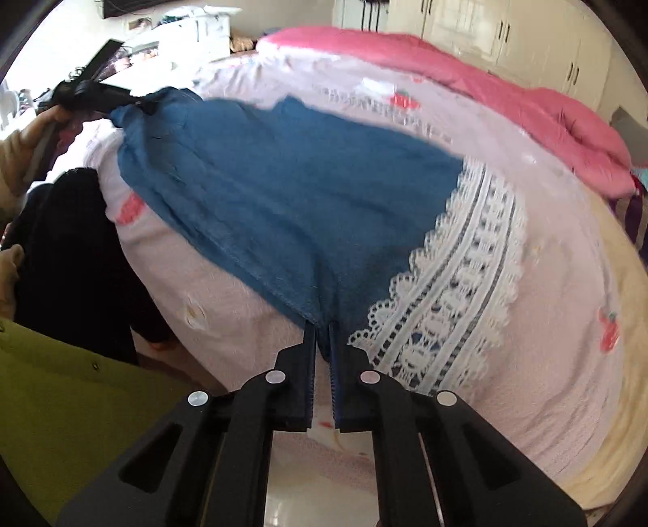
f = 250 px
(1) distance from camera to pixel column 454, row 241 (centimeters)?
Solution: 13.8 cm or so.
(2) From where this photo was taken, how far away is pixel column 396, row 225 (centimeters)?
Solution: It's 14.7 cm away.
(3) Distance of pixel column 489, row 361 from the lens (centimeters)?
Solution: That's 10.9 cm.
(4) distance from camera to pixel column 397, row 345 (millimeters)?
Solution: About 116 mm from the camera.
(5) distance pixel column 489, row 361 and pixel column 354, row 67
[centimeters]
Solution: That's roughly 72.6 cm.
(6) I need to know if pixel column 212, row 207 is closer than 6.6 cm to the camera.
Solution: nope
